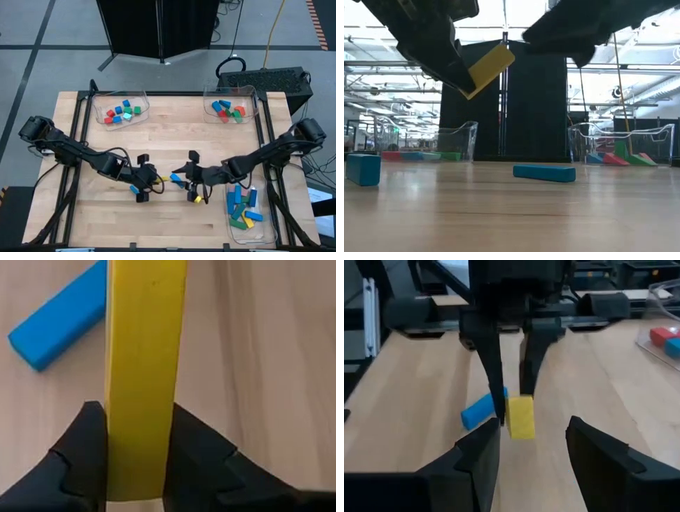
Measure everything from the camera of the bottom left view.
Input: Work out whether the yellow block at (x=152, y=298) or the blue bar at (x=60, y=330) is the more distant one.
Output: The blue bar, I'd say.
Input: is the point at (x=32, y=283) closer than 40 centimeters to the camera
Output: Yes
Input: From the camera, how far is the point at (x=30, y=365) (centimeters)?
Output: Close to 20.1 centimeters.
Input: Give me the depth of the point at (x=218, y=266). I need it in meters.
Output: About 0.254 meters.
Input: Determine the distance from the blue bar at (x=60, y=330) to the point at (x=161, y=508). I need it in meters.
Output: ~0.107 meters
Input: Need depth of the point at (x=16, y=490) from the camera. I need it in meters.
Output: That's 0.060 meters.
